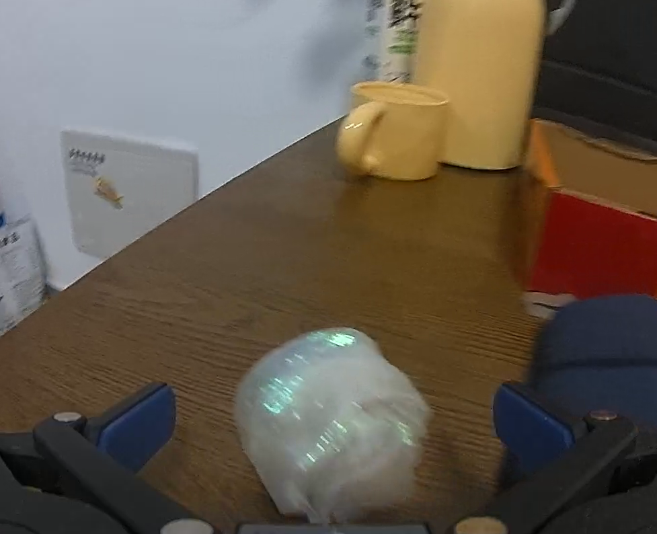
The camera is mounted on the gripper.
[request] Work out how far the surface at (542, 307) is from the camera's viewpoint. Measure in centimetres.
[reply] 28.8
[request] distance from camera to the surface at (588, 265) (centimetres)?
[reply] 28.3
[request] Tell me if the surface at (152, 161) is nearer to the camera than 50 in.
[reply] yes
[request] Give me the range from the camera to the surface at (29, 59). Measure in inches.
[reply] 41.3
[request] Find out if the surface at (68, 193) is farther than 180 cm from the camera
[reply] no
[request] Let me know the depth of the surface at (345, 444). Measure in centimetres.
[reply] 13.4
